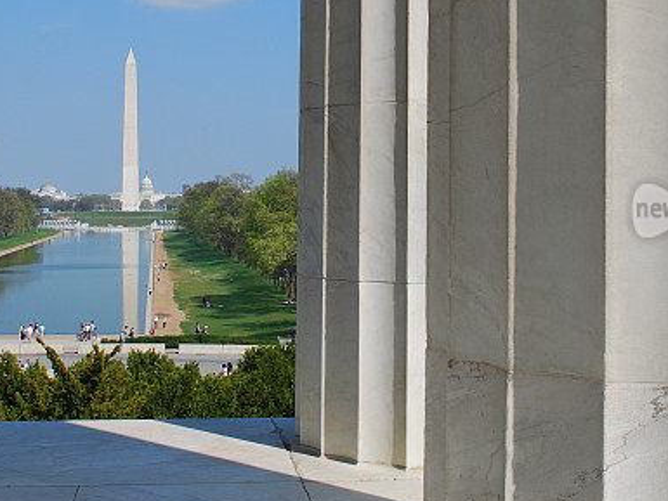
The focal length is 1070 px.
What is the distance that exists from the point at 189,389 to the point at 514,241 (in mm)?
21432

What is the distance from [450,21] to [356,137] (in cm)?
830

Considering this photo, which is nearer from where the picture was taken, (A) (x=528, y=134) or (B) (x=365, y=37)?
(A) (x=528, y=134)

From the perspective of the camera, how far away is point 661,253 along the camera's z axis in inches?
268

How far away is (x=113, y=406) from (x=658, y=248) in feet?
61.8

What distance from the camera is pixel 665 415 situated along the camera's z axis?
22.5 feet

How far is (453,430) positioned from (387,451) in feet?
28.5

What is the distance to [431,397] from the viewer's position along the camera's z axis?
8434 millimetres

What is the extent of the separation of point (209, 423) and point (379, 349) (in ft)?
15.1

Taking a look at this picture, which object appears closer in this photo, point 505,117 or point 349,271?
point 505,117

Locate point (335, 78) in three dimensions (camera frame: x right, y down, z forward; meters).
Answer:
(0.03, -2.68, 16.55)

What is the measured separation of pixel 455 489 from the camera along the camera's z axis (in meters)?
8.07

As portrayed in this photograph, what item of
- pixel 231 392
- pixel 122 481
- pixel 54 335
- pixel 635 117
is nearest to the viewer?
pixel 635 117

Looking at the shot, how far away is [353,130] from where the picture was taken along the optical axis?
16399 mm

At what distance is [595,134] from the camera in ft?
22.7

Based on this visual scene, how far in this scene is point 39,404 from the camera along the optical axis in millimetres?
24975

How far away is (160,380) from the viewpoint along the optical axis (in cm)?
2969

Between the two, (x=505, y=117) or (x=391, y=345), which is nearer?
(x=505, y=117)

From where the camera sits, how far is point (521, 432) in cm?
743

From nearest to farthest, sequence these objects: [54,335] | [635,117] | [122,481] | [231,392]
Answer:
[635,117] < [122,481] < [231,392] < [54,335]

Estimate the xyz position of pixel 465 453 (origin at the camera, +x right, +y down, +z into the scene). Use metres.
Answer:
(0.97, 1.49, 7.95)

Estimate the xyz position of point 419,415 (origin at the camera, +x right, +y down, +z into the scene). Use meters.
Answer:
(1.29, 2.50, 16.37)

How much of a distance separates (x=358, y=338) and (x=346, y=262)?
119cm
